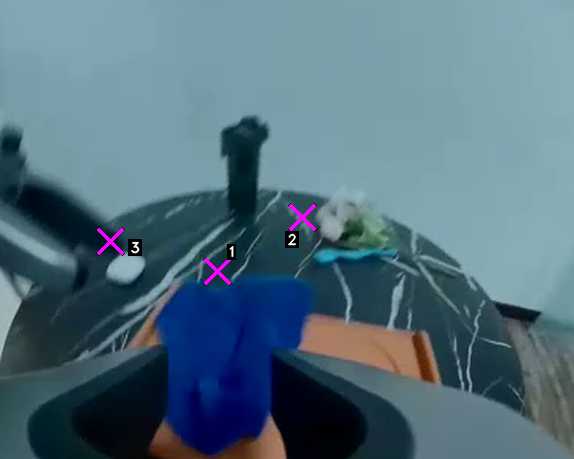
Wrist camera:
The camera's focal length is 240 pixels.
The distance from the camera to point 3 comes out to 14.5 centimeters.
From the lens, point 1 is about 35.4 centimeters away.
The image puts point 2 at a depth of 56.6 centimeters.
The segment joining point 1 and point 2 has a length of 27.2 centimeters.
